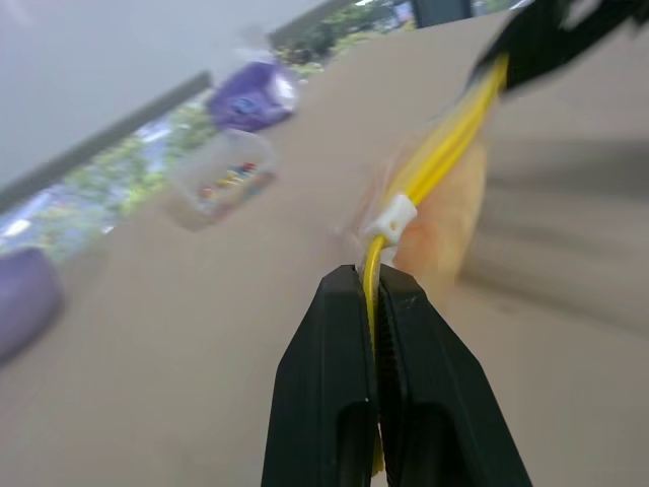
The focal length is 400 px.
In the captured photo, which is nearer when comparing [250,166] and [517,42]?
[517,42]

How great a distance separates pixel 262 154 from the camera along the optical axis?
0.414m

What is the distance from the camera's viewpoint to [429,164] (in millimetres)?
103

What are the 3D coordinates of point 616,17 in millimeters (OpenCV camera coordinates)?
(121, -95, 163)

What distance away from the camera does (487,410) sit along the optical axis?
0.194 ft

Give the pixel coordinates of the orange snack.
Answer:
(446, 218)

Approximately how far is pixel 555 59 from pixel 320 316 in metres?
0.168

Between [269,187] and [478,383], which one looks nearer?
[478,383]

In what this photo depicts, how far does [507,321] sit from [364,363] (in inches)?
5.43

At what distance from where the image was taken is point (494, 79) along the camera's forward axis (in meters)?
0.158

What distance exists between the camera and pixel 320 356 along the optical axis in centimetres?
6.4

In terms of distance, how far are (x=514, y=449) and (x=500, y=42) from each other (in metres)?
0.174

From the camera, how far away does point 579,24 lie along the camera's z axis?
0.542 ft

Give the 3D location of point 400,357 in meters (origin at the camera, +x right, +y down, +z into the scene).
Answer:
(0.012, 0.018, 0.065)

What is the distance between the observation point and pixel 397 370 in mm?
63

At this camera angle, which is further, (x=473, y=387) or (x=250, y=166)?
(x=250, y=166)

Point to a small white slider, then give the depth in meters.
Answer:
[392,216], 0.092 meters

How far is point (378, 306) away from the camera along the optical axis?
7.9 cm
